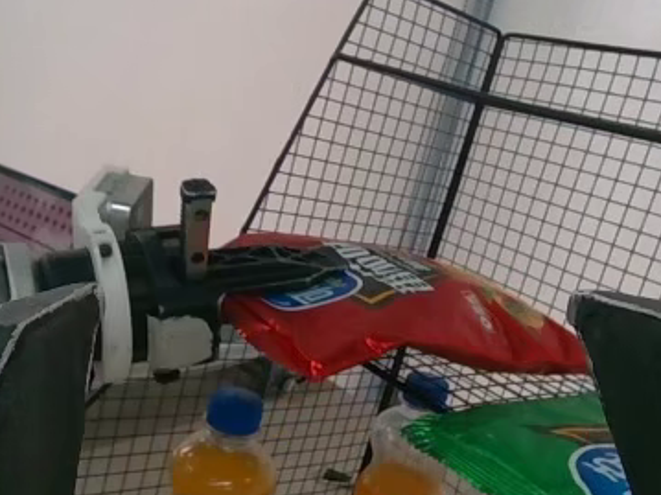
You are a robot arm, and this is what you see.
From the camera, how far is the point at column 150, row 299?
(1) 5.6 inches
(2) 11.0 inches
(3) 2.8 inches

2

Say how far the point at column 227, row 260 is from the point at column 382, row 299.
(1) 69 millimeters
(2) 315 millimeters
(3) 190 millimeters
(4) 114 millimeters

1

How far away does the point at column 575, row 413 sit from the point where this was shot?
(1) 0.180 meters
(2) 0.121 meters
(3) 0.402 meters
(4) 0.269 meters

4

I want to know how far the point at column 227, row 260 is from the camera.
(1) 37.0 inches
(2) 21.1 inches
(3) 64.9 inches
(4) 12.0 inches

4

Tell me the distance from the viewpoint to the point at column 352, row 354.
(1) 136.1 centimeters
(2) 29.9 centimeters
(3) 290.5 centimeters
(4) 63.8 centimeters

2

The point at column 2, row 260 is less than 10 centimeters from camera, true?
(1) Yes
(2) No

2

